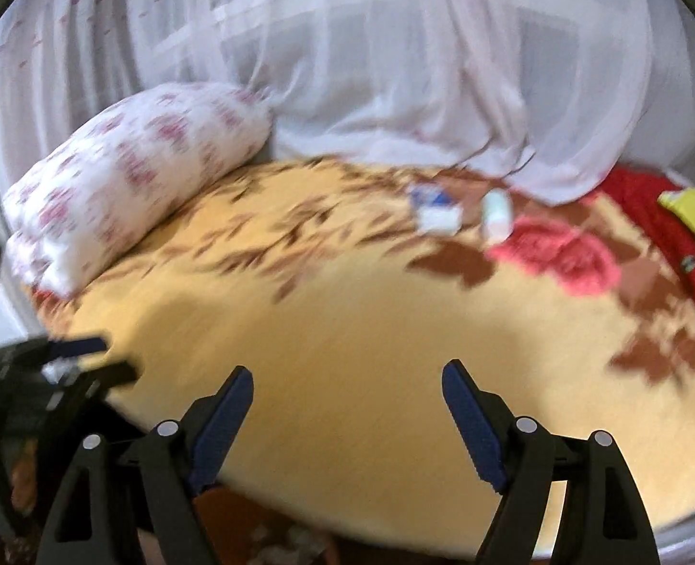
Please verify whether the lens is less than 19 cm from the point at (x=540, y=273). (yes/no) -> no
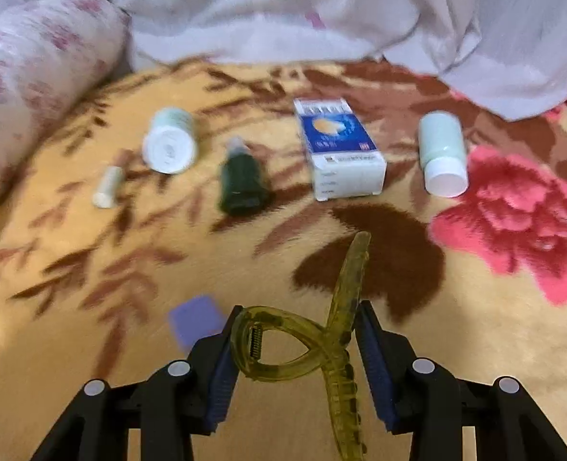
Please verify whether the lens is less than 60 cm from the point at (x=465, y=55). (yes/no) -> yes
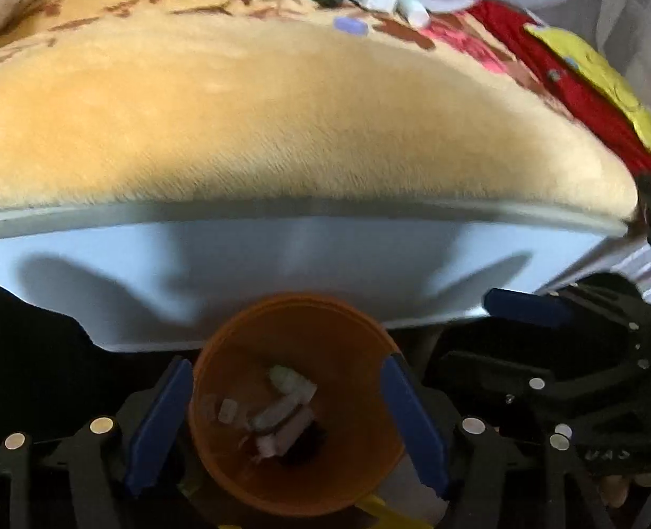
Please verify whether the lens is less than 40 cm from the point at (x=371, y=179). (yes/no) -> yes
